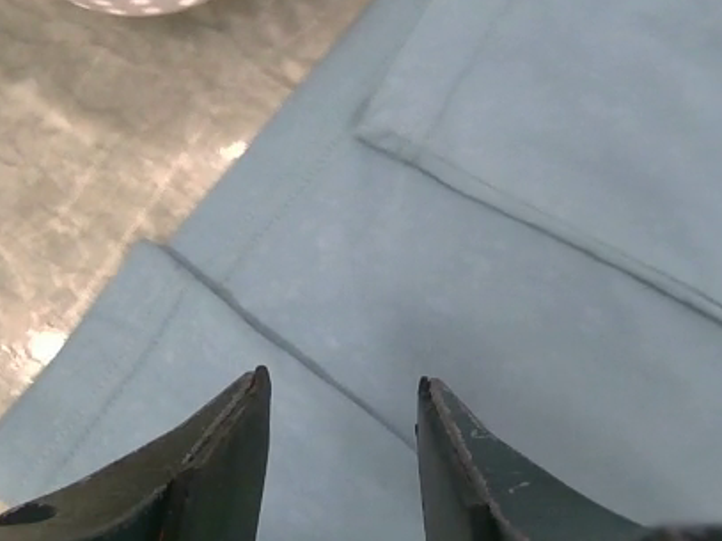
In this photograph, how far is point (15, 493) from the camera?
23.5 cm

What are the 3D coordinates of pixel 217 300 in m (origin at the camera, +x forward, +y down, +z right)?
(0.238, 0.010, -0.049)

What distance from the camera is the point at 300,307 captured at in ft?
0.782

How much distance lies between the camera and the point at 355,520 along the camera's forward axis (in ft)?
0.774

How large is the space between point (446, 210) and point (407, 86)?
4.5 cm

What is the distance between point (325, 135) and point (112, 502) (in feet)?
0.584

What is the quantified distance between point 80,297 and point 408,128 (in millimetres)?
126

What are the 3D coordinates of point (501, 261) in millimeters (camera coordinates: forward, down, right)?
(240, -3, 48)

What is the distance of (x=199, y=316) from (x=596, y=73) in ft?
0.527

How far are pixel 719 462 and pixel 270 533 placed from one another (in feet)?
0.523

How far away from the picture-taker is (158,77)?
240 millimetres

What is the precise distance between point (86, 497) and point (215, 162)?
0.564 feet

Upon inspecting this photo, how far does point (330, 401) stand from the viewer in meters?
0.237

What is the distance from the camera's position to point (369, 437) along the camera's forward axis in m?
0.237

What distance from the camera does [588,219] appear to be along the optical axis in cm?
24.0

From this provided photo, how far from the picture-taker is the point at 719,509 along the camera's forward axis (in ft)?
0.780

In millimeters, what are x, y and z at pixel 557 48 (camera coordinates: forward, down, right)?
(243, -76, 68)

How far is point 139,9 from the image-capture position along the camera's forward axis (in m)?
0.220
